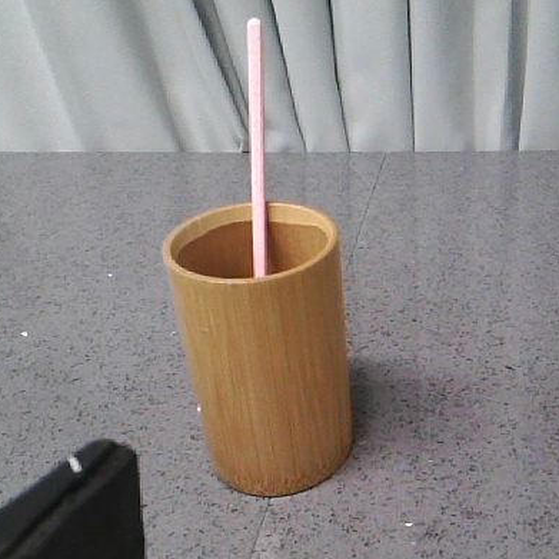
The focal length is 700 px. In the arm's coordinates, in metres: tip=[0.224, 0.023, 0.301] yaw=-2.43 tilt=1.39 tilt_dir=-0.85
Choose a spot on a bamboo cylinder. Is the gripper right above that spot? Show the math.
Bamboo cylinder: at (263, 338)
Where the gripper would land: below the picture
Error right in the picture ≈ -0.052 m
Error up in the picture ≈ 0.169 m
Picture right, in the arm's axes = (cos(yaw), sin(yaw)) = (cos(-2.43), sin(-2.43)) = (-0.757, -0.653)
Picture up, in the arm's axes = (-sin(yaw), cos(yaw)) = (0.653, -0.757)
Move = error right × picture right + error up × picture up = -0.052 × (-0.757, -0.653) + 0.169 × (0.653, -0.757) = (0.150, -0.094) m
New position = tip + move = (0.224, 0.023) + (0.150, -0.094) = (0.374, -0.071) m
Distance to move = √(0.150² + (-0.094)²) = 0.177 m
Lined up (within 0.02 m)? 0.177 ≥ 0.02, so no
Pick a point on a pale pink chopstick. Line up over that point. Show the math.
Pale pink chopstick: at (253, 29)
Where the gripper would land: below the picture
Error right in the picture ≈ -0.048 m
Error up in the picture ≈ 0.270 m
Picture right, in the arm's axes = (cos(yaw), sin(yaw)) = (cos(-2.43), sin(-2.43)) = (-0.757, -0.653)
Picture up, in the arm's axes = (-sin(yaw), cos(yaw)) = (0.653, -0.757)
Move = error right × picture right + error up × picture up = -0.048 × (-0.757, -0.653) + 0.270 × (0.653, -0.757) = (0.213, -0.173) m
New position = tip + move = (0.224, 0.023) + (0.213, -0.173) = (0.437, -0.150) m
Distance to move = √(0.213² + (-0.173)²) = 0.274 m
Already lined up (within 0.02 m)? 0.274 ≥ 0.02, so no
